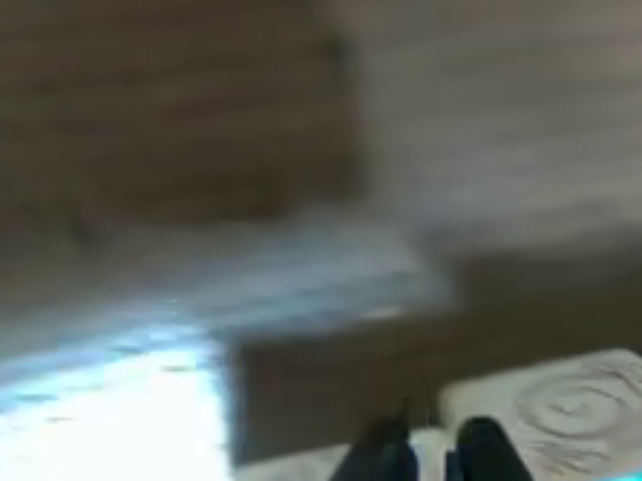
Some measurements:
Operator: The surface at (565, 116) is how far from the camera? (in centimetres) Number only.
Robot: 12.6
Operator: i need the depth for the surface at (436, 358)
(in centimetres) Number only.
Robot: 13.2
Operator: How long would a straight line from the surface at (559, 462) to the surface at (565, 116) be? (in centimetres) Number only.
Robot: 4.6
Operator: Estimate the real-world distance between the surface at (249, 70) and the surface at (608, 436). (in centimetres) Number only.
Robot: 6.3
